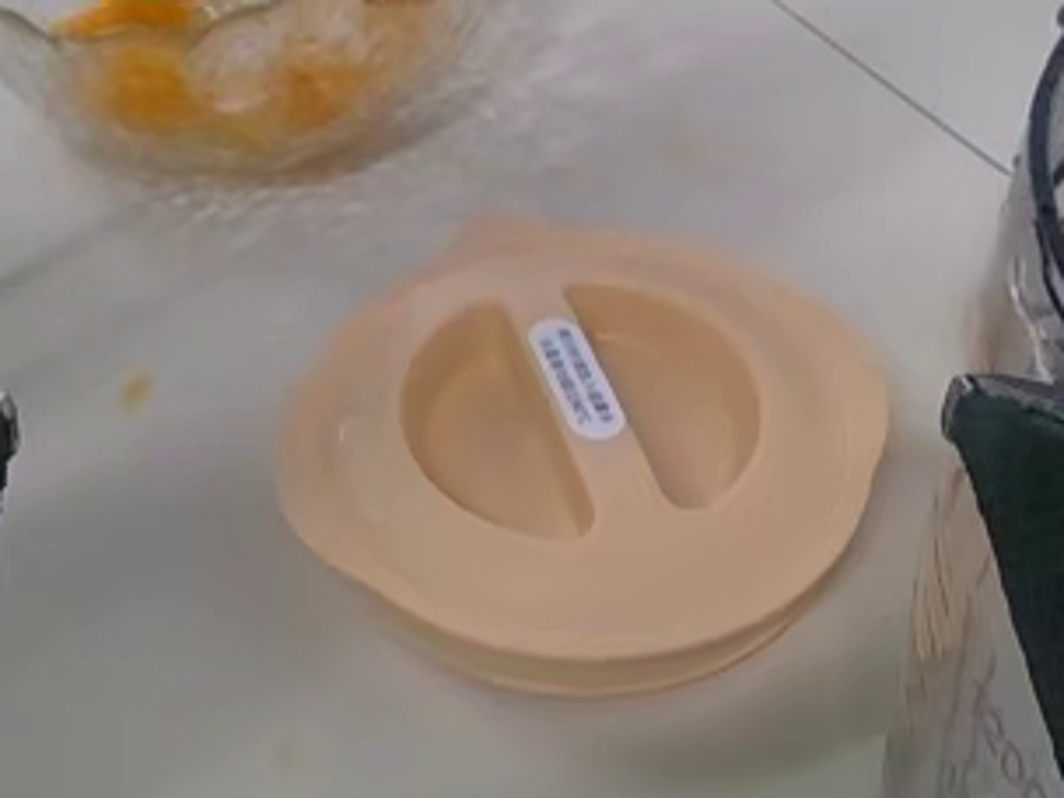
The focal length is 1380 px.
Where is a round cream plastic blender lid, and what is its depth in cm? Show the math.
Position in the image: (586, 446)
Edge pixels: (313, 371), (844, 548)
Size in the image = √((844 - 313)² + (548 - 371)²) = 560 px
Real size ≈ 12.6 cm
Distance from the camera = focal length × real size / size in the image = 1380 × 12.6 / 560 = 31.1 cm
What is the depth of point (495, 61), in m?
0.464
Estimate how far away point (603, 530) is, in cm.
28.8
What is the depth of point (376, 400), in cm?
32.2
